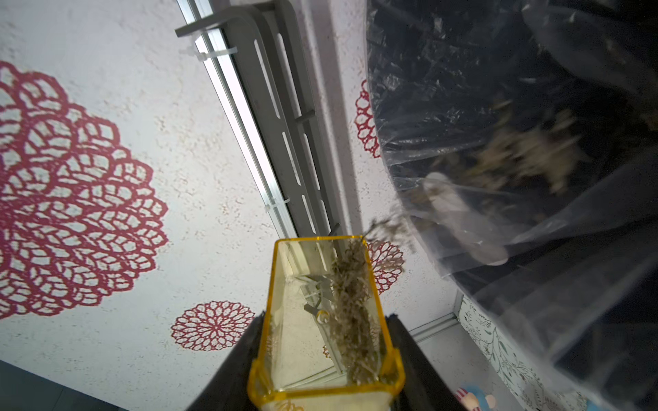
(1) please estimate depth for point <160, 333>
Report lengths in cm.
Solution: Depth: 47.0 centimetres.
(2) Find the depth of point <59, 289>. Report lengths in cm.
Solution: Its depth is about 36.0 centimetres.
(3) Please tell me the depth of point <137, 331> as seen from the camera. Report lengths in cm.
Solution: Looks like 44.9 centimetres.
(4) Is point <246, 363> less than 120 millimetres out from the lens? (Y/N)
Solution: Y.
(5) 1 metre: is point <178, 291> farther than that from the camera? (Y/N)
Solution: N.
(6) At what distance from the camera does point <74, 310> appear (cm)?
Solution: About 38.5 centimetres.
